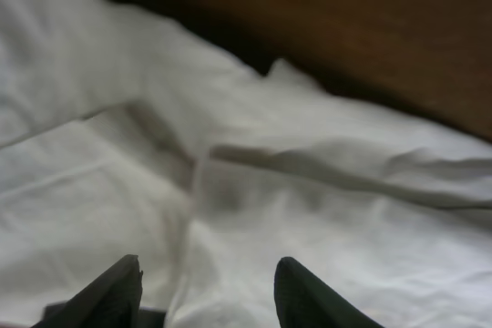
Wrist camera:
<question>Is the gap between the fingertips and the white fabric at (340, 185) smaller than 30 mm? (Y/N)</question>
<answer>N</answer>
